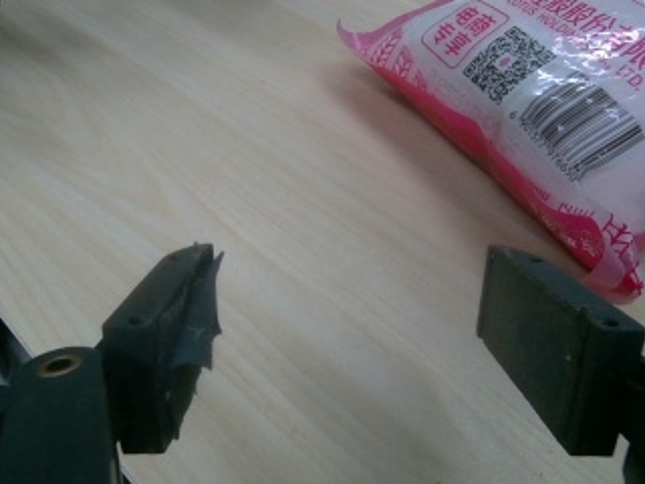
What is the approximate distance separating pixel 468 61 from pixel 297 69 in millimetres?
88

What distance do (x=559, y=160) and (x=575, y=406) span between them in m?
0.08

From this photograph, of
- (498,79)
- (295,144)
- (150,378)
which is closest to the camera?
(150,378)

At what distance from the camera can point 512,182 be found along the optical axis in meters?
0.15

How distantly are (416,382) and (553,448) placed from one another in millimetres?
40

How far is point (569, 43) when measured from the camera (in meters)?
0.13

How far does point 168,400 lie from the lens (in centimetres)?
6.9

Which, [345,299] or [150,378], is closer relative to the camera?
[150,378]

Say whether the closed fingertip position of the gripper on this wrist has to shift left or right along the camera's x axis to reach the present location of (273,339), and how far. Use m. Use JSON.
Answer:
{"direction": "left", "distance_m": 0.021}

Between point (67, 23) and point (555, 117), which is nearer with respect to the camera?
point (555, 117)

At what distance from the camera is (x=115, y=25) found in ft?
0.75

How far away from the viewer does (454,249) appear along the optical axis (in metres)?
0.16

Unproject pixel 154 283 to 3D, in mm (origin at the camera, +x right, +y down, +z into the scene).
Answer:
(-31, 8, 79)

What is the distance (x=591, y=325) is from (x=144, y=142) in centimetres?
17.5

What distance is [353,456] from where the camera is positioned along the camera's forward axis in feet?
0.40

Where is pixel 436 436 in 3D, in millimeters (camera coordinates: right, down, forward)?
(32, 55, 125)

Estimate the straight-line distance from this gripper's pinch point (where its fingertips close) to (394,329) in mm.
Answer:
40

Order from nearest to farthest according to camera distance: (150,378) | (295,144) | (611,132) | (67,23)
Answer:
1. (150,378)
2. (611,132)
3. (295,144)
4. (67,23)

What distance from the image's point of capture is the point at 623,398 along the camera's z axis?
6.4 cm

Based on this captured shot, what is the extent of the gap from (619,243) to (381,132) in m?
0.10

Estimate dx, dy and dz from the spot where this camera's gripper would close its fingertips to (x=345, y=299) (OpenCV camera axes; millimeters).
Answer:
(3, 13, 34)

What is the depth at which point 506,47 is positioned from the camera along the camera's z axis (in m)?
0.14

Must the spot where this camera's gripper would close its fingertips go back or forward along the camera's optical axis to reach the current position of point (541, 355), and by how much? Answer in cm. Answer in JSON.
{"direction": "back", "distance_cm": 3.9}

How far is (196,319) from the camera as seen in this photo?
0.261ft

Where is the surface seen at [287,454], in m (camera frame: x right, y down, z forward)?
(-0.010, 0.059, 0.122)

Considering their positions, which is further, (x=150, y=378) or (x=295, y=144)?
(x=295, y=144)
